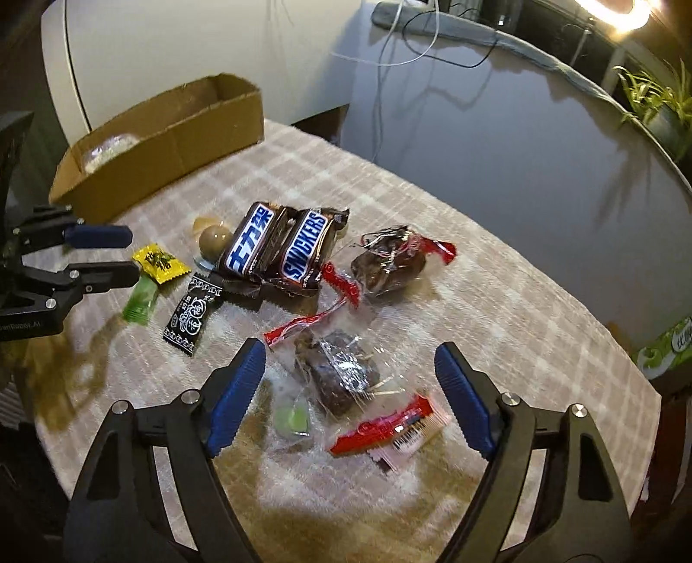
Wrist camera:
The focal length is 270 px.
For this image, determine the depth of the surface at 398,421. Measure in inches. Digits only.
4.5
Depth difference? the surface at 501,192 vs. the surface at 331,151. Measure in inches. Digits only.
10.6
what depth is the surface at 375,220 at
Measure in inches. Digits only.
8.3
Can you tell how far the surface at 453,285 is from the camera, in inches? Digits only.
7.2
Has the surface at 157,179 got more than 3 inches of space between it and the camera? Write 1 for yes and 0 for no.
1
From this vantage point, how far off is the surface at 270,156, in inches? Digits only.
9.8
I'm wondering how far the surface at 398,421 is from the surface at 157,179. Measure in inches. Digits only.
11.3
